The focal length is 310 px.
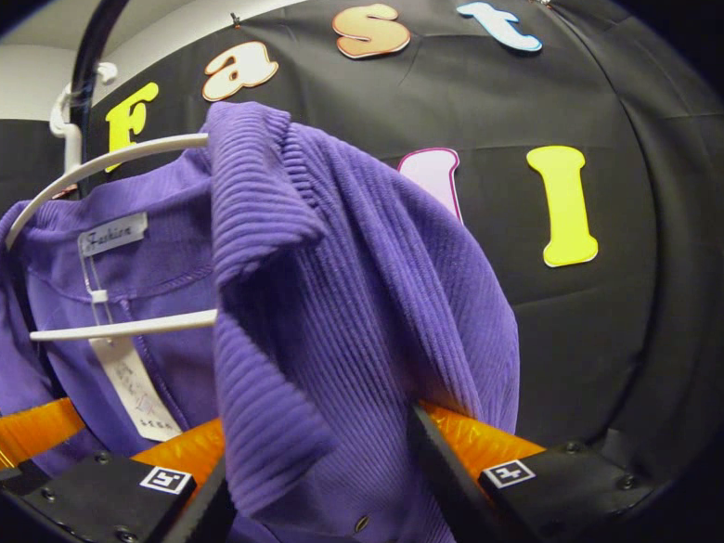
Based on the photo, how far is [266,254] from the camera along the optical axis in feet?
0.251

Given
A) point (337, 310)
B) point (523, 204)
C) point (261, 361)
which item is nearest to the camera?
point (261, 361)

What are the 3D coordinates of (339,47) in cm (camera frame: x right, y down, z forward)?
(-3.5, -62.7, 53.6)

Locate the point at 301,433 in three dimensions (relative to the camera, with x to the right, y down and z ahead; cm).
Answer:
(-1.6, 5.2, 7.0)

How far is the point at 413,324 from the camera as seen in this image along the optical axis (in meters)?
0.105

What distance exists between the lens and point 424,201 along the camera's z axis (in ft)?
0.375

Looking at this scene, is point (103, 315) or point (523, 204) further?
point (523, 204)

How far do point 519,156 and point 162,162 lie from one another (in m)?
0.863

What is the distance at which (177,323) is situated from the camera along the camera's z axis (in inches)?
4.30

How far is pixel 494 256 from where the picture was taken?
537mm

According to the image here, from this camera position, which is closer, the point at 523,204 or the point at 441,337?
the point at 441,337

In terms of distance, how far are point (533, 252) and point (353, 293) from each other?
548mm

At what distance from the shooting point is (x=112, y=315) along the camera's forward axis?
4.43 inches

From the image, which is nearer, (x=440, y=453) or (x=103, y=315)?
(x=440, y=453)

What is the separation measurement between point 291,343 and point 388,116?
60.3 cm

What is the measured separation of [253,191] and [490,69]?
763mm

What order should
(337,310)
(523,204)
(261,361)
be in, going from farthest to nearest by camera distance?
(523,204) → (337,310) → (261,361)

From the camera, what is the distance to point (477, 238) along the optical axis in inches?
21.18

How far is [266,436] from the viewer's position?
0.067 meters

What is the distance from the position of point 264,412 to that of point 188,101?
888mm

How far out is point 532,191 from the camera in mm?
514

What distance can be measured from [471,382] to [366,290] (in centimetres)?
6.4

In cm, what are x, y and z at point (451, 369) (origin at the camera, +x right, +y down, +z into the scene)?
(3.6, 4.3, 10.7)
